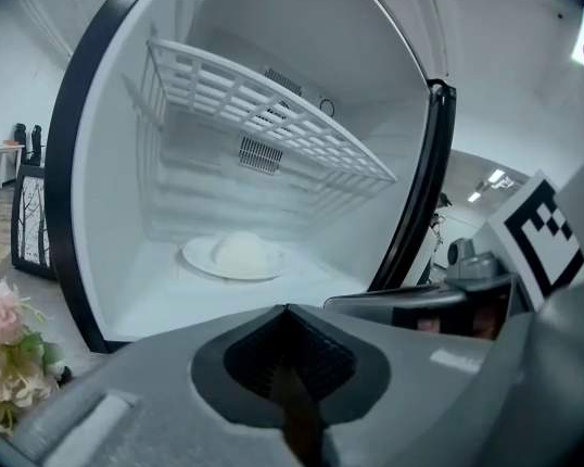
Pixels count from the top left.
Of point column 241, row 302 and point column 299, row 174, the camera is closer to point column 241, row 302.
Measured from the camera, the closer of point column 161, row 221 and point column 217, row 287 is point column 217, row 287.
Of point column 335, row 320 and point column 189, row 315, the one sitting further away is point column 189, row 315.
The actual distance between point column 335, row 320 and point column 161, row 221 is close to 30.5 centimeters.
